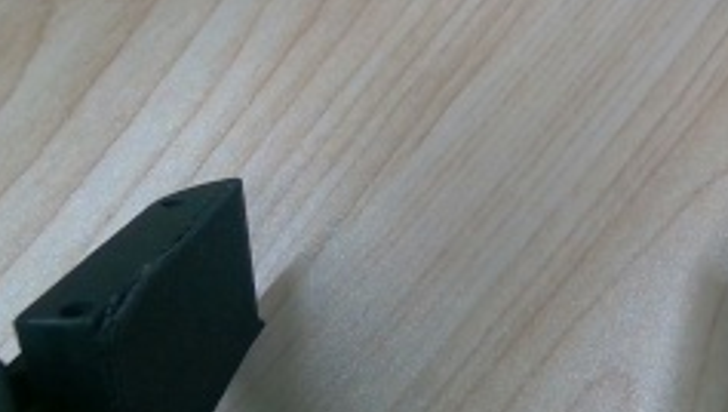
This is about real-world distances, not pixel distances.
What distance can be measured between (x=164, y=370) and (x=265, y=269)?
0.122 feet

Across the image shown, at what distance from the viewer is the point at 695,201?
0.341 ft

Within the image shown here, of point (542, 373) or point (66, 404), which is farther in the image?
point (542, 373)

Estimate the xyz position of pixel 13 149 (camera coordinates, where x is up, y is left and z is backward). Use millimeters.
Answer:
(10, 60, -125)

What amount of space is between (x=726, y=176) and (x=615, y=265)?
1.03 inches

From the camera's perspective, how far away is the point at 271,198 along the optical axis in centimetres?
11.4

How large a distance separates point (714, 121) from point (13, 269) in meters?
0.12

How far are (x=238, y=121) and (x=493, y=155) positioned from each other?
4.5 cm

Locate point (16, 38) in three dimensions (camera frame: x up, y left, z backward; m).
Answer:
(0.032, 0.065, -0.137)

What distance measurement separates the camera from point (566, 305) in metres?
0.10

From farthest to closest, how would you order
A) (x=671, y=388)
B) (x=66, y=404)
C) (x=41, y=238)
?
(x=41, y=238), (x=671, y=388), (x=66, y=404)

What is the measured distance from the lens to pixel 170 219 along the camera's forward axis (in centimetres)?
8.1

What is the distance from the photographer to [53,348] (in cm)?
6.5

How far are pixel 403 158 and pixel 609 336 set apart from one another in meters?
0.04

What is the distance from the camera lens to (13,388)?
67mm

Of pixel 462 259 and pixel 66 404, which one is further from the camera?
pixel 462 259

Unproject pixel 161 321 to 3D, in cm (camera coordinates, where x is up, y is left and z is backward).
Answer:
(-1.2, 2.1, -7.2)

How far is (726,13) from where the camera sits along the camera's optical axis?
0.12 metres

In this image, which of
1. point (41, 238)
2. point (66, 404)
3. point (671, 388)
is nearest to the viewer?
point (66, 404)

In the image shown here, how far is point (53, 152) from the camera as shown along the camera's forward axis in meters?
0.12

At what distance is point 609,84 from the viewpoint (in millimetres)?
116

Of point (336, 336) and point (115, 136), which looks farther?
point (115, 136)

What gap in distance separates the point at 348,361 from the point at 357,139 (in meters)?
0.04
